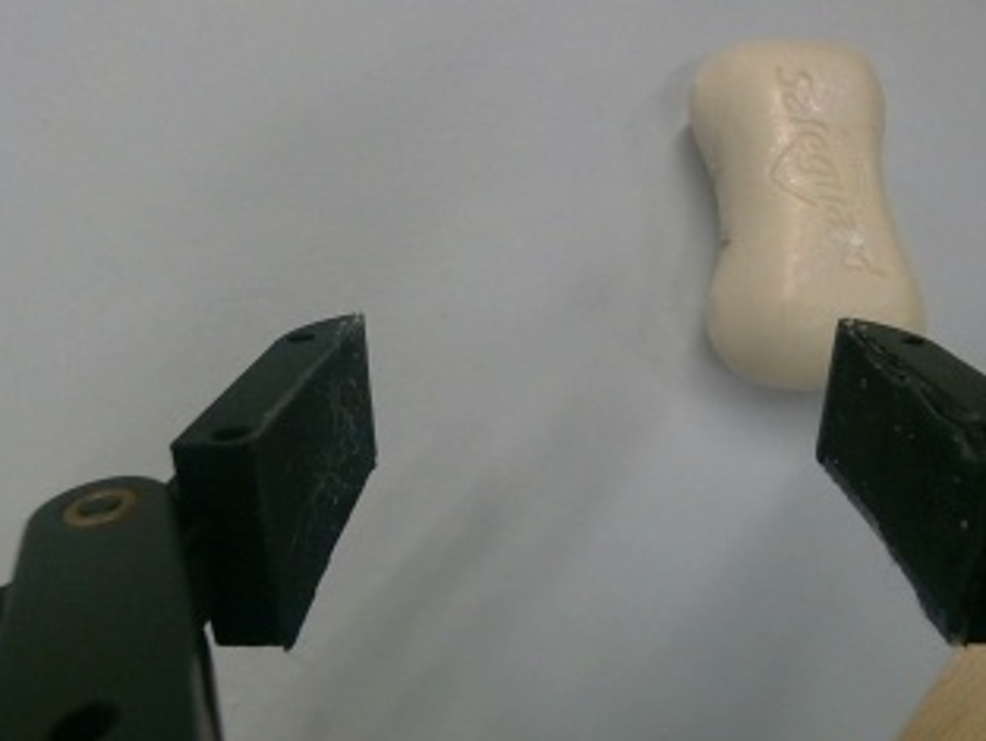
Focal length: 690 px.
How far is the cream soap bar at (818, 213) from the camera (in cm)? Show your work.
True span ~ 3.9 cm
Endpoints: (720, 222), (890, 208)
Span in pixels = sqrt((890 - 720)**2 + (222 - 208)**2) = 171 px
Distance = focal length * true span / span in pixels = 690 * 3.9 / 171 = 15.7 cm
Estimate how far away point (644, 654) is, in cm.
15.4
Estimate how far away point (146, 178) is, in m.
0.180
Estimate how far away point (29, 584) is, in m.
0.062
